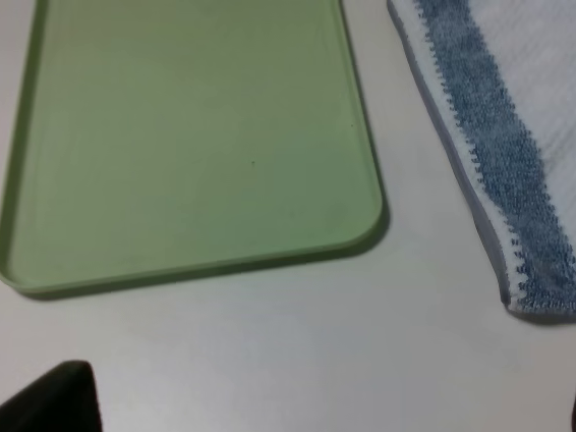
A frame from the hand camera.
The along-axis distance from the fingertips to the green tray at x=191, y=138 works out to 36.1 centimeters.
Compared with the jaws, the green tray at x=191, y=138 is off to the left.
